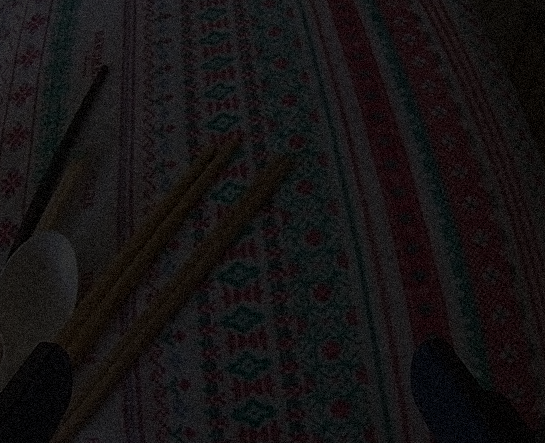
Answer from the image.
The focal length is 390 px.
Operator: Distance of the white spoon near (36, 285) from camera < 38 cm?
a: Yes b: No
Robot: a: Yes
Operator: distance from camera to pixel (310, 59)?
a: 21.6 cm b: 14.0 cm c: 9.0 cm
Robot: a: 21.6 cm
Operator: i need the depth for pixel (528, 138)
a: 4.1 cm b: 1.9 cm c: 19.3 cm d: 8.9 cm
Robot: c: 19.3 cm
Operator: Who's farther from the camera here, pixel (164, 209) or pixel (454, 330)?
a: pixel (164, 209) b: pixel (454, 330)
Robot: a: pixel (164, 209)
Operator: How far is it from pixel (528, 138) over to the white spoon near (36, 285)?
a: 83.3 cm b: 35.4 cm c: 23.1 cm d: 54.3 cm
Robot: c: 23.1 cm
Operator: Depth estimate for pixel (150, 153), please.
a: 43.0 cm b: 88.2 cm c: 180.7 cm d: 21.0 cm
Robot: d: 21.0 cm
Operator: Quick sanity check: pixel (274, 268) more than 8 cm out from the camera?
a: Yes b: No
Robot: a: Yes
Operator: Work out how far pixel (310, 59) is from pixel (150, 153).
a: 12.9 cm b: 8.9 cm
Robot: b: 8.9 cm
